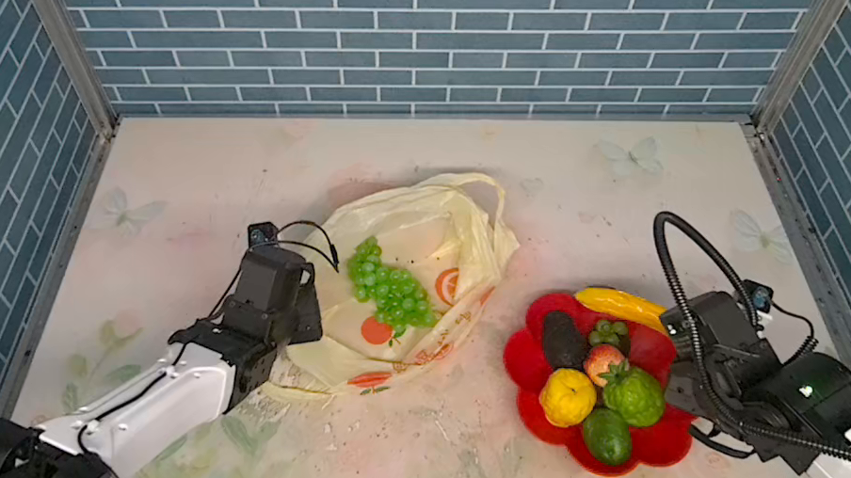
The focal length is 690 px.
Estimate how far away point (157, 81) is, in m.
1.213
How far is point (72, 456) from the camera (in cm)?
45.5
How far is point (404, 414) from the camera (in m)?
0.895
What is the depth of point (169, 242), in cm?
106.8
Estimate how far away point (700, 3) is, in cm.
109.5
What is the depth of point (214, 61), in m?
1.172
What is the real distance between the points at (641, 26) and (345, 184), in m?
0.544
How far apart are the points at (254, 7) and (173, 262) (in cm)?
41.7
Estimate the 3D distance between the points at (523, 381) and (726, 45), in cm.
67.2
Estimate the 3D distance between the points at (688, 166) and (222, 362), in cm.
88.9
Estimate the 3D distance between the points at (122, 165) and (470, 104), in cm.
61.3
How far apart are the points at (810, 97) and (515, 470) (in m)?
0.792
